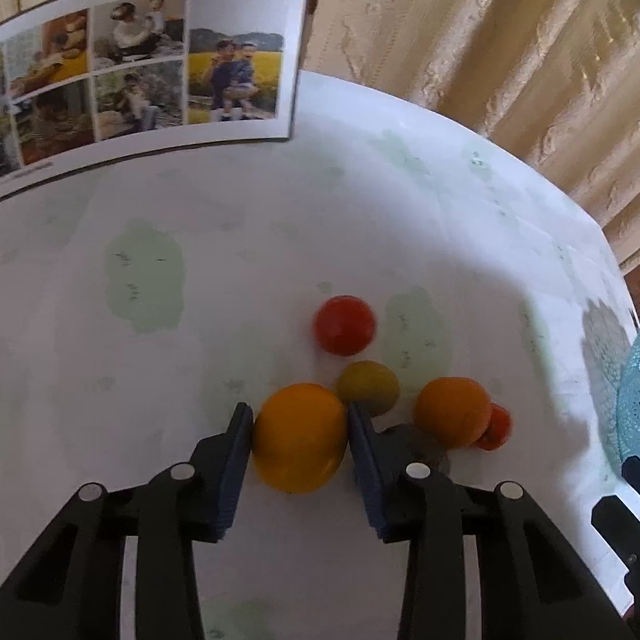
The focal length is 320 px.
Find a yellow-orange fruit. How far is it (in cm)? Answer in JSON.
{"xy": [298, 438], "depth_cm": 10.9}
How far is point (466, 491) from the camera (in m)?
0.071
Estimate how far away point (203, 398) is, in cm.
13.5
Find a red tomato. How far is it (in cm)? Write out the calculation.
Pixel: (345, 324)
Endpoints: (311, 326), (376, 326)
Size in pixels = 376 - 311 = 65 px
True size ≈ 3.1 cm
Distance from the camera = focal length · true size / size in pixels = 320 · 3.1 / 65 = 15.3 cm
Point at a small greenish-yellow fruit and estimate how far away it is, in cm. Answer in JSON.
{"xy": [368, 387], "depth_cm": 13.5}
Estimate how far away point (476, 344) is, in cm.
18.2
